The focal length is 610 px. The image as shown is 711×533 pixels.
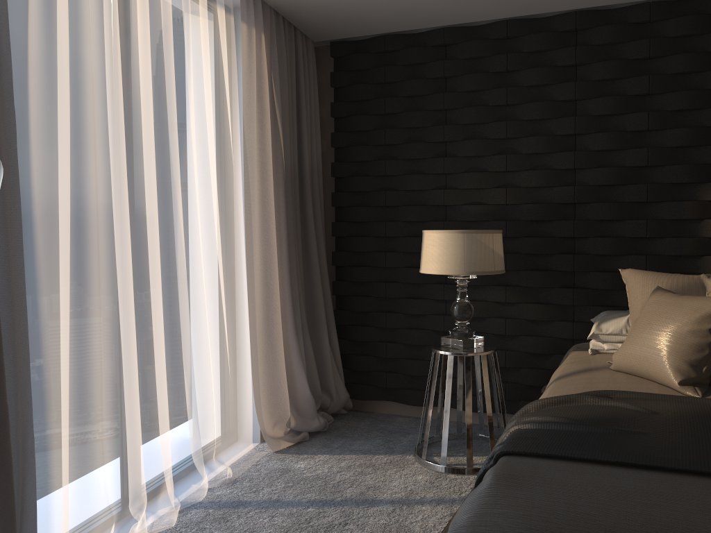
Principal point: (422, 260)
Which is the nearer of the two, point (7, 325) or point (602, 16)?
point (7, 325)

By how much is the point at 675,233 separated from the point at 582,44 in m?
1.21

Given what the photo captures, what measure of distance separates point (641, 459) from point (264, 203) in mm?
2409

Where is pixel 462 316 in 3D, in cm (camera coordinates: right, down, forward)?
(21, 30, 327)

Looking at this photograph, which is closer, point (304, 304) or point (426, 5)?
point (426, 5)

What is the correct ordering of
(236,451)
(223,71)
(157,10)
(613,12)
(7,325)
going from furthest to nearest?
(613,12)
(236,451)
(223,71)
(157,10)
(7,325)

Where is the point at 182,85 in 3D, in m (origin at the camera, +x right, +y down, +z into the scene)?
(-1.05, -0.77, 2.68)

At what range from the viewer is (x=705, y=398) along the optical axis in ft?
6.99

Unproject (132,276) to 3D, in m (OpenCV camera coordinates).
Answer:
(-1.14, 0.06, 2.40)

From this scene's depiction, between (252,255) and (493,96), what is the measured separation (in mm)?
1709

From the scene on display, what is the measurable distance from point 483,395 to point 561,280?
2.87 ft

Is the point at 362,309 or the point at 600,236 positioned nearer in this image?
the point at 600,236

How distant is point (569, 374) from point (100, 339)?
6.34 feet

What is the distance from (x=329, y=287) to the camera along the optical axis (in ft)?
13.3

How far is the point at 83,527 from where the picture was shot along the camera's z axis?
7.09 ft

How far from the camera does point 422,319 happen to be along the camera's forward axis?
13.0 feet

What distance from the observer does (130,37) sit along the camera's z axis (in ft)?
7.58

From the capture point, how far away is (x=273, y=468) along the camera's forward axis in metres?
3.18

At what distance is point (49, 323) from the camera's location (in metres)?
1.95

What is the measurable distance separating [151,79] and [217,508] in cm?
185

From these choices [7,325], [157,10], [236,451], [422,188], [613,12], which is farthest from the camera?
[422,188]

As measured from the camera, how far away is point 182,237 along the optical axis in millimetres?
2612

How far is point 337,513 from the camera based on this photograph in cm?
266
